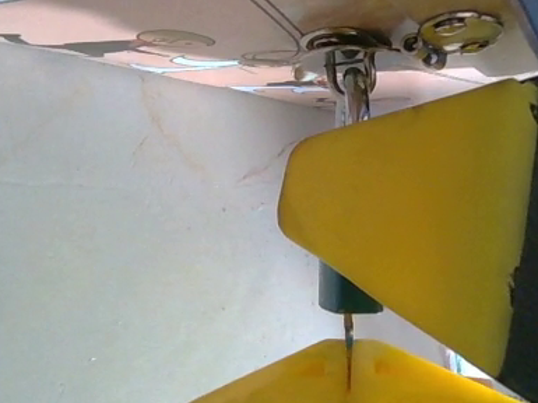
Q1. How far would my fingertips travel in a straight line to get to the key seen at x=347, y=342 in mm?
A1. 8 millimetres.

